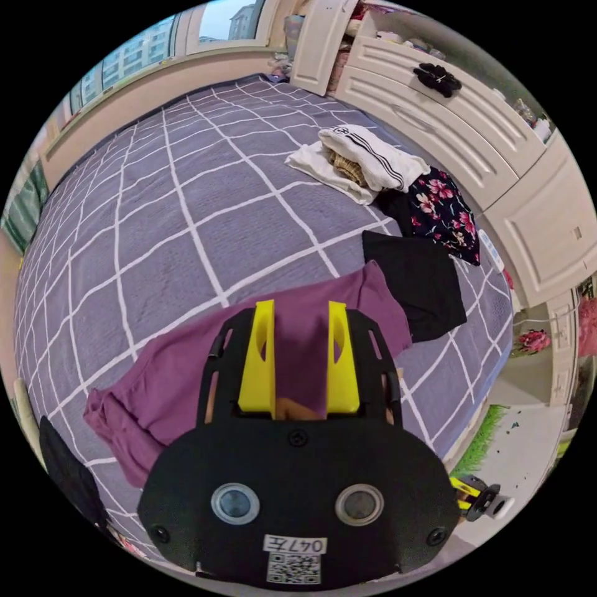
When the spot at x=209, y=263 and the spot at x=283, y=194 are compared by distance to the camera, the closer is the spot at x=209, y=263.
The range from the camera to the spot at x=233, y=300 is two hundred sixty millimetres.
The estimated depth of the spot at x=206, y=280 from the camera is two hundred sixty-one millimetres.
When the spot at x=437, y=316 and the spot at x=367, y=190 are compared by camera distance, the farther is the spot at x=367, y=190.
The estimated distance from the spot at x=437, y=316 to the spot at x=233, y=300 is three hundred eighty-nine millimetres.
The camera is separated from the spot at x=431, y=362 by two hundred eighty-seven millimetres.
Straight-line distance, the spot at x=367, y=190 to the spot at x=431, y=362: four hundred seven millimetres.
